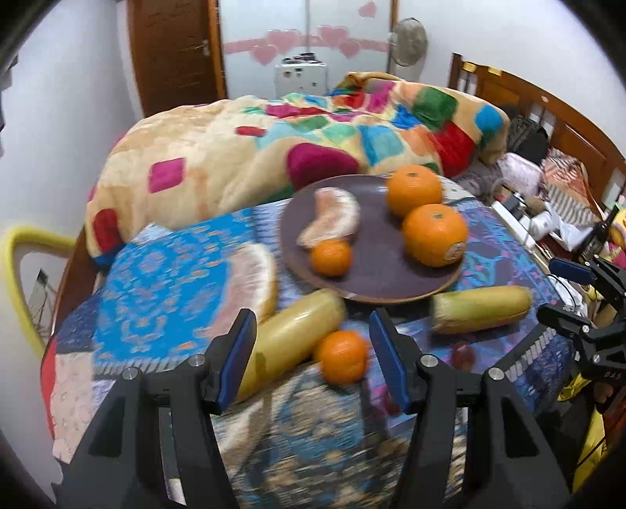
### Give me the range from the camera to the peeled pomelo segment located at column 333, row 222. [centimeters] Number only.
22.7

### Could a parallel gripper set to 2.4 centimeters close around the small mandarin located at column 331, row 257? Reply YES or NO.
NO

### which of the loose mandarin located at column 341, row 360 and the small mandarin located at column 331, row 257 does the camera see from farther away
small mandarin

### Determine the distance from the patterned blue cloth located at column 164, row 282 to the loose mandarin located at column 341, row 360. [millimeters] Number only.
191

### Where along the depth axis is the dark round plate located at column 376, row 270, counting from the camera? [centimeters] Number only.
21.0

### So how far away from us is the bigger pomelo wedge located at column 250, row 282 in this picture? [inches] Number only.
7.4

